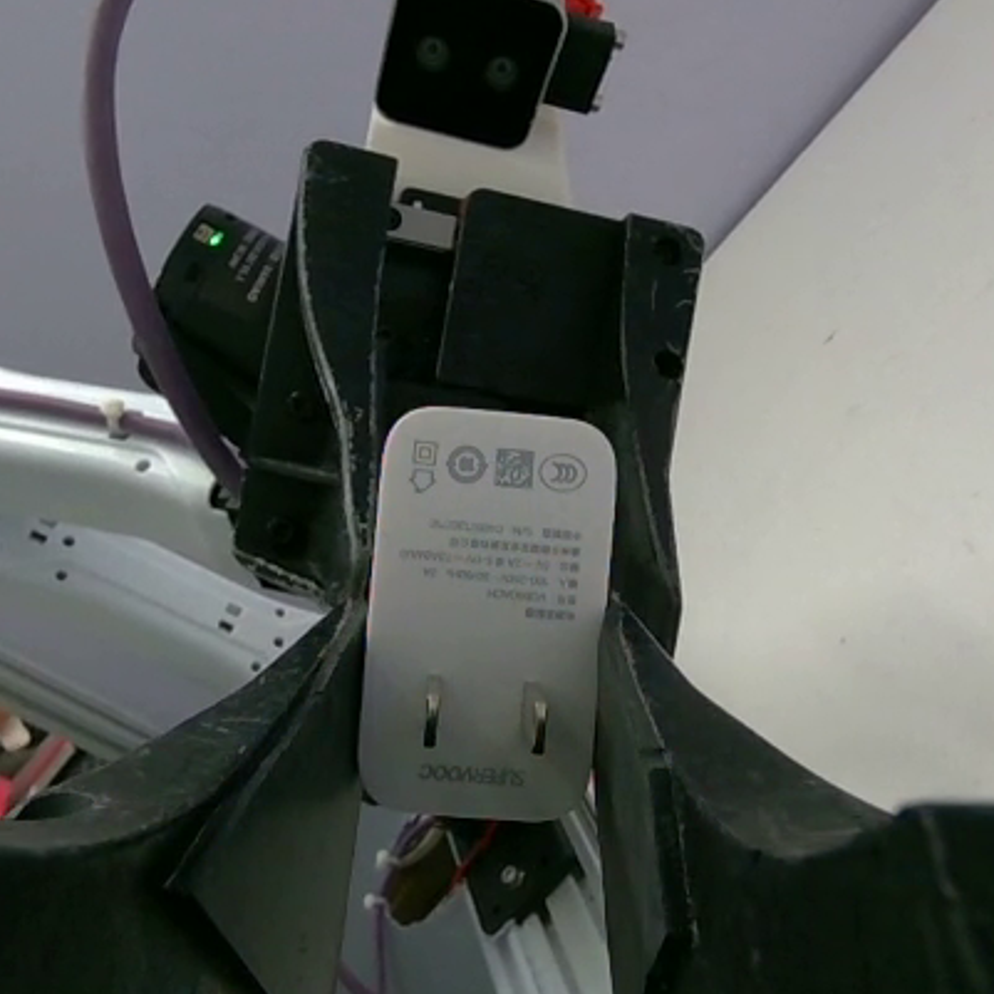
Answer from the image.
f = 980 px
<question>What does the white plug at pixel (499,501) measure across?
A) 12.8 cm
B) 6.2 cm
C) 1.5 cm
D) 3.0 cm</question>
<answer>D</answer>
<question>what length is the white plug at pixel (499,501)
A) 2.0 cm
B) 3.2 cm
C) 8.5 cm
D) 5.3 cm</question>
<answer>D</answer>
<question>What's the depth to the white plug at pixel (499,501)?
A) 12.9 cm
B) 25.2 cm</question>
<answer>A</answer>
